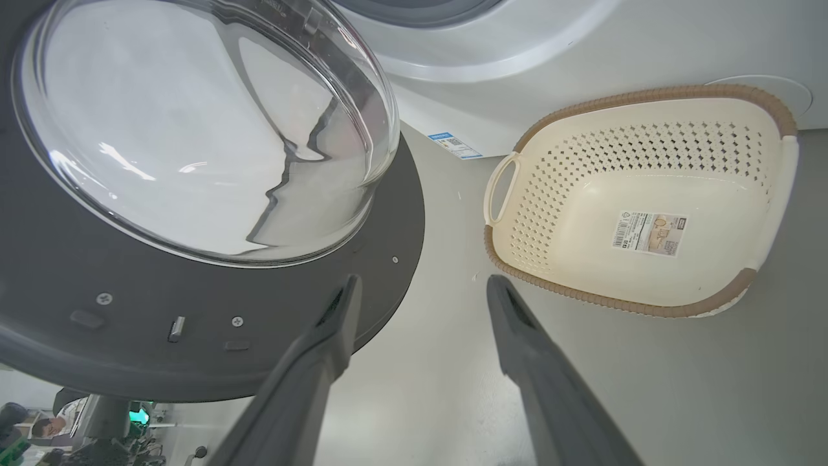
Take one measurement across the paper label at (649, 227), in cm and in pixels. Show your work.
Real size ≈ 5.6 cm
Edge pixels: (646, 252), (652, 213)
Apparent size = √((652 − 646)² + (252 − 213)²) = 39 px
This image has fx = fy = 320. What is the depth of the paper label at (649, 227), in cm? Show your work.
Distance from the camera = focal length × real size ÷ apparent size = 320 × 5.6 ÷ 39 = 45.9 cm
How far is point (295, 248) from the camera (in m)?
0.261
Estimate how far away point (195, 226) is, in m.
0.213
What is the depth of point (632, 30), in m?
0.278
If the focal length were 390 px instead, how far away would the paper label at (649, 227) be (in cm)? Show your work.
Distance from the camera = focal length × real size ÷ apparent size = 390 × 5.6 ÷ 39 = 56.0 cm
